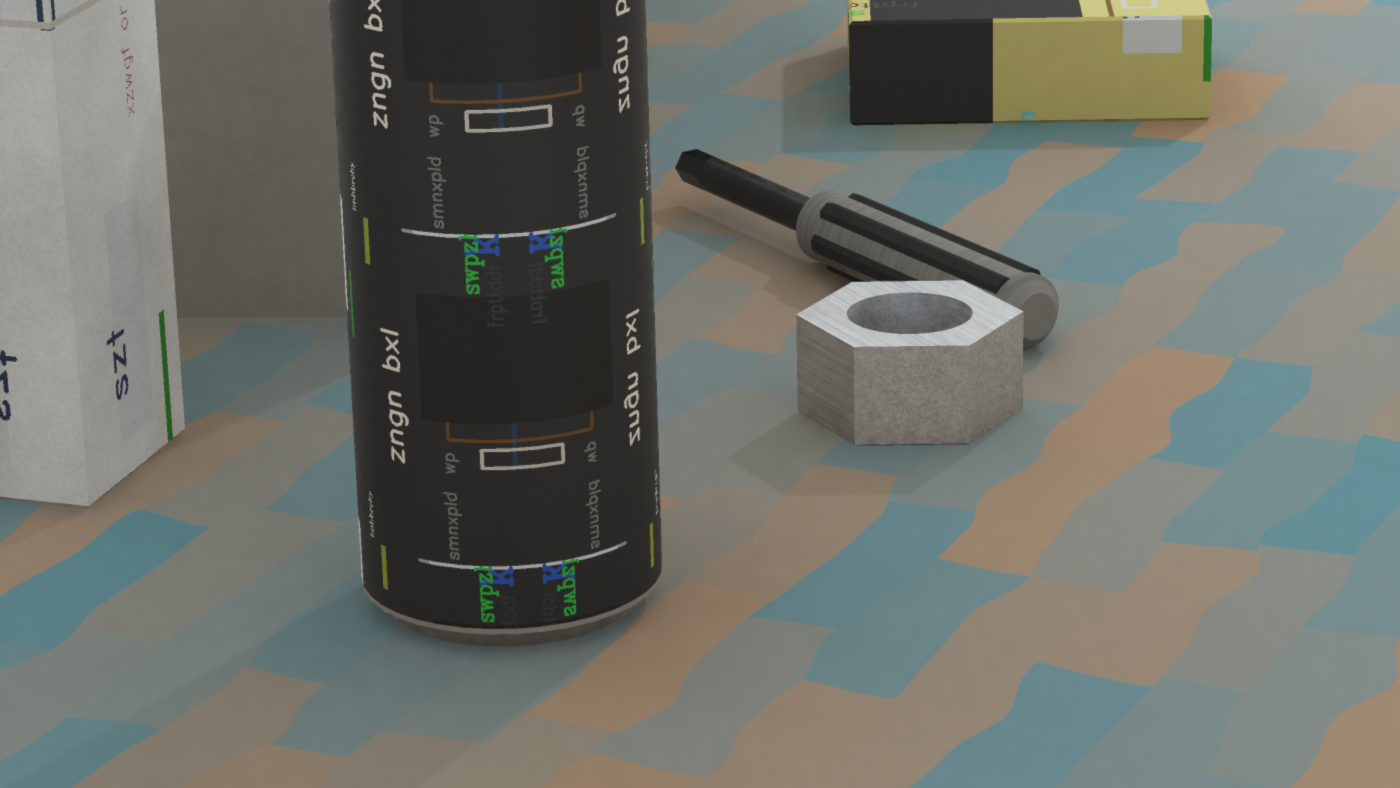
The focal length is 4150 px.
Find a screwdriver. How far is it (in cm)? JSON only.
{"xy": [878, 240], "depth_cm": 87.6}
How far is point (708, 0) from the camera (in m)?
1.116
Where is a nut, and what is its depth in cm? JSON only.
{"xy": [910, 362], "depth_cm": 79.5}
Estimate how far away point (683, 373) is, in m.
0.842
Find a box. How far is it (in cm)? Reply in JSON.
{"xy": [1028, 61], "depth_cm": 99.6}
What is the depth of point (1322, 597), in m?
0.727
